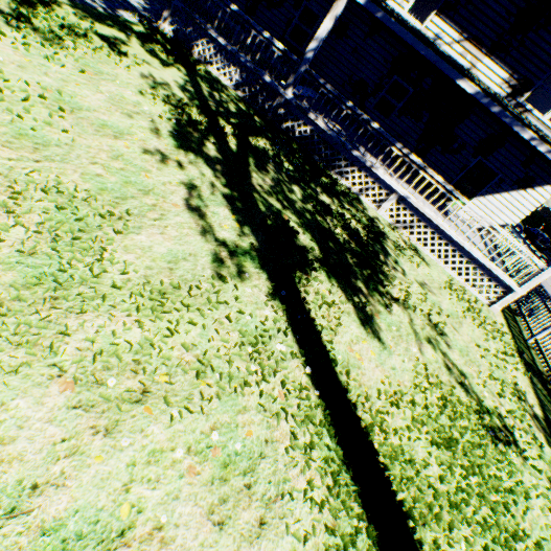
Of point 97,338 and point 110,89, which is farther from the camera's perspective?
point 110,89

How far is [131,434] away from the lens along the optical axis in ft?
9.52

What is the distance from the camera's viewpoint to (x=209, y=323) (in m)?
4.12

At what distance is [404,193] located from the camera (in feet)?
34.8

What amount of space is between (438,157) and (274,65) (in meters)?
8.65

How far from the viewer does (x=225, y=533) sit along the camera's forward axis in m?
2.83

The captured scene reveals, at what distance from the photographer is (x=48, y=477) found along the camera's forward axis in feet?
8.06

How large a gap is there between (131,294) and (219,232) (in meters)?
2.04

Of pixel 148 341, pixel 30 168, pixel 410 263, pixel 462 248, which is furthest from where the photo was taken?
pixel 462 248

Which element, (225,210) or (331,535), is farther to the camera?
(225,210)

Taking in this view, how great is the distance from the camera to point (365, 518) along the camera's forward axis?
362cm

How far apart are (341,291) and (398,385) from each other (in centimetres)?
189

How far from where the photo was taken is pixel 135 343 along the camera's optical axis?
3.43m

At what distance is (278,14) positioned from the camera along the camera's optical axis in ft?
46.1

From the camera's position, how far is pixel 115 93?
6523 mm

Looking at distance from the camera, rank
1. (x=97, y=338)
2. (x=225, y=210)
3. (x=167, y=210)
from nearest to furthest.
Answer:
(x=97, y=338) < (x=167, y=210) < (x=225, y=210)

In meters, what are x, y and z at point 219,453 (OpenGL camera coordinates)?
(-0.51, -1.62, -3.20)

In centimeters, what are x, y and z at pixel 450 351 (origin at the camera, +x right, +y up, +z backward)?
(380, -163, -733)

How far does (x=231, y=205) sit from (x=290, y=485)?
4487 millimetres

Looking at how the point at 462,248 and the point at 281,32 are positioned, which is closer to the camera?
the point at 462,248

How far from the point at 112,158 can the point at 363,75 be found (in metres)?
12.8

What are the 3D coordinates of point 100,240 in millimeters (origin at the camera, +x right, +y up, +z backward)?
(-2070, 426, -3997)

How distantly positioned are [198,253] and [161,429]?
7.96ft
